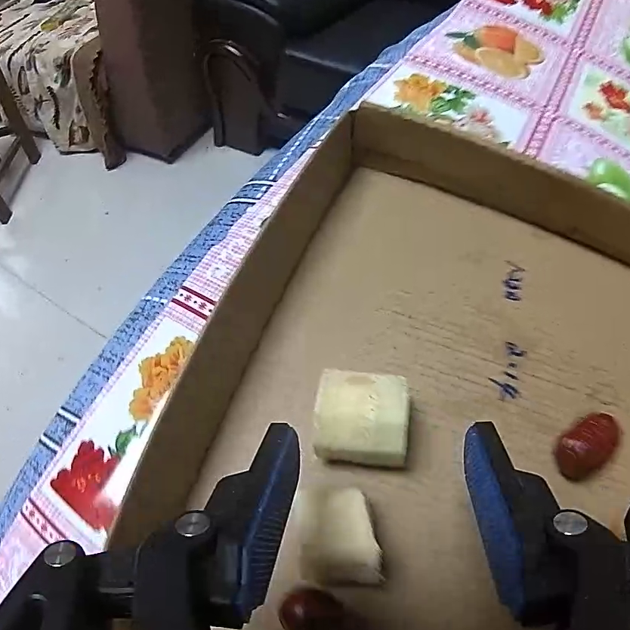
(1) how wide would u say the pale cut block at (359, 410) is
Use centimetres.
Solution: ~3cm
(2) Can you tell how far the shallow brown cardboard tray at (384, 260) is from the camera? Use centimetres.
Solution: ~22cm
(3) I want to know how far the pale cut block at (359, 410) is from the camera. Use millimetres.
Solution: ~152mm
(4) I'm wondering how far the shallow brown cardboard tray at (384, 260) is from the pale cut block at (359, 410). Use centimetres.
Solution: ~9cm
